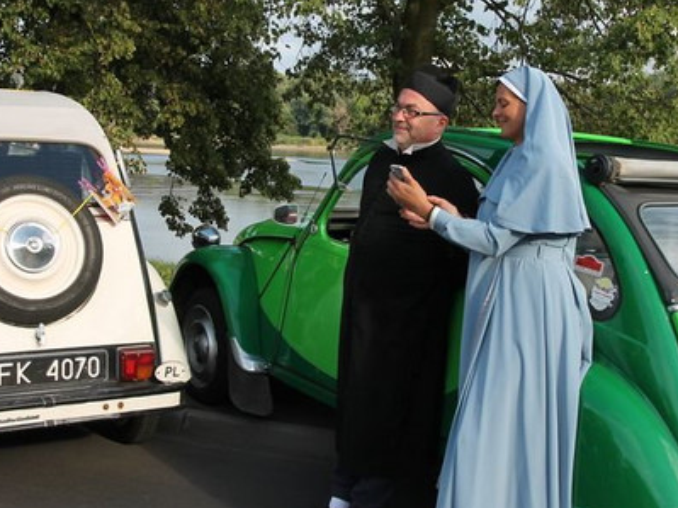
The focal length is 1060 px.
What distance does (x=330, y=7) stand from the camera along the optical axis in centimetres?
1232

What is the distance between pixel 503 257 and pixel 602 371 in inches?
21.5

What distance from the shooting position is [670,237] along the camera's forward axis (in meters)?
4.07

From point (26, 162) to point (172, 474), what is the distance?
1826 mm

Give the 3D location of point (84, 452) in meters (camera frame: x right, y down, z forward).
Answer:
(-1.38, 1.08, 5.81)

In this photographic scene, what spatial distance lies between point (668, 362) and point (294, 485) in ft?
7.65

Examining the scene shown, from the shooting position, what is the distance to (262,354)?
605cm

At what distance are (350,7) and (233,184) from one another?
2981 millimetres

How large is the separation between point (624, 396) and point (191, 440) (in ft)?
10.1

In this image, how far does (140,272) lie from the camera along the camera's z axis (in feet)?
18.5

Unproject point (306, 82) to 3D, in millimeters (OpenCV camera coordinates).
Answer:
(-431, -2299, 14228)

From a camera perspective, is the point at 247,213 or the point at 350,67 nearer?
the point at 350,67

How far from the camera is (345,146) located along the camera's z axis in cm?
588

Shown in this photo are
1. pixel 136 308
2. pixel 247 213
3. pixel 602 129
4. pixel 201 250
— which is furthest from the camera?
pixel 247 213

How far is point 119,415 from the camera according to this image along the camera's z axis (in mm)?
5308

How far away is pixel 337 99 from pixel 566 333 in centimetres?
1096

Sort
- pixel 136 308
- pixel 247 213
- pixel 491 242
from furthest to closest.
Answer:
1. pixel 247 213
2. pixel 136 308
3. pixel 491 242

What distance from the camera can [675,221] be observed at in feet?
13.6

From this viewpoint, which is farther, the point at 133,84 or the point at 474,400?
the point at 133,84

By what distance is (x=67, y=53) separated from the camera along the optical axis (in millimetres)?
11172

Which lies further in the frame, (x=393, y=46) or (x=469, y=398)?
(x=393, y=46)

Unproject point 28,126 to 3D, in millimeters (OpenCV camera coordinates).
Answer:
(-1680, -689, 5775)

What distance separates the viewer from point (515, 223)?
3.63 m
